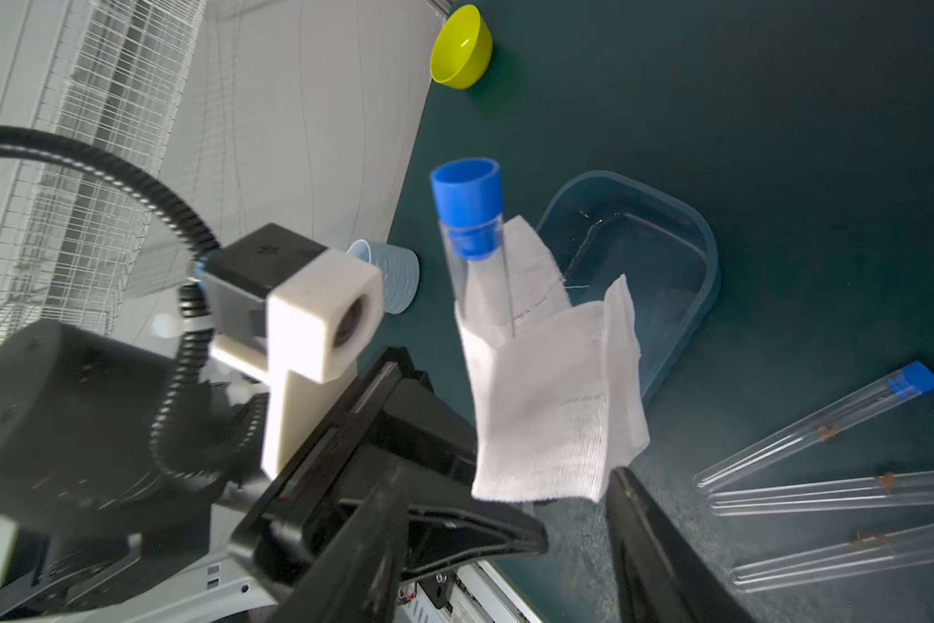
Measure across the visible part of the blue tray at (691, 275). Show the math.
True span ≈ 16.5 cm
Edge pixels: (579, 175), (691, 337)
Apparent span = √((691 - 579)² + (337 - 175)²) = 197 px
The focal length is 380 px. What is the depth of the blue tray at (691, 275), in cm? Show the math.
Depth = focal length · true span / apparent span = 380 · 16.5 / 197 = 31.8 cm
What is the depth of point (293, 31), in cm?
56.6
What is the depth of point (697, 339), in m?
0.315
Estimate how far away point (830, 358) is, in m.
0.258
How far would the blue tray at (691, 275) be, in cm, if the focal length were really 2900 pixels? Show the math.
Depth = focal length · true span / apparent span = 2900 · 16.5 / 197 = 242.9 cm
